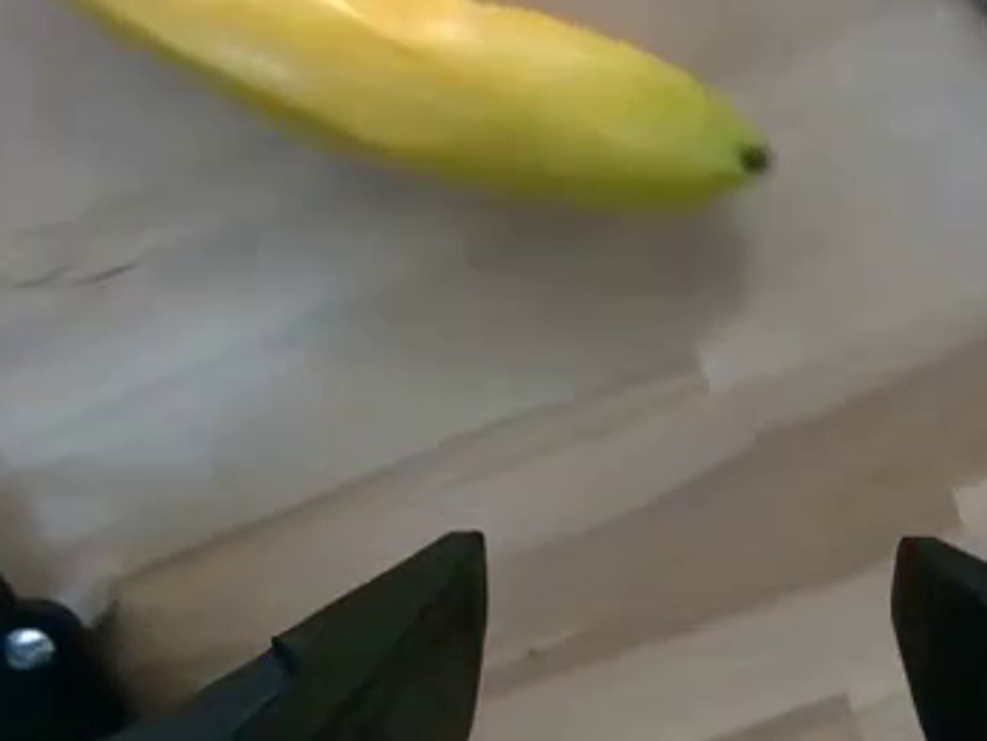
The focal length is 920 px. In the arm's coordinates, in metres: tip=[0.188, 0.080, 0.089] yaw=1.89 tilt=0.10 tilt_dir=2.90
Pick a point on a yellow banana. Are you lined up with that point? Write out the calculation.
Yellow banana: pixel (380, 60)
Spot straight below the gripper: (646, 385)
Error right in the picture ≈ -0.048 m
Error up in the picture ≈ 0.068 m
Picture right, in the arm's axes = (cos(yaw), sin(yaw)) = (cos(1.89), sin(1.89)) = (-0.314, 0.949)
Picture up, in the arm's axes = (-sin(yaw), cos(yaw)) = (-0.949, -0.314)
Move = error right * picture right + error up * picture up = -0.048 * (-0.314, 0.949) + 0.068 * (-0.949, -0.314) = (-0.049, -0.067) m
Goal = tip + move = (0.188, 0.080) + (-0.049, -0.067) = (0.139, 0.013) m
Distance to move = sqrt((-0.049)^2 + (-0.067)^2) = 0.083 m
Lined up (within 0.02 m)? 0.083 >= 0.02, so no
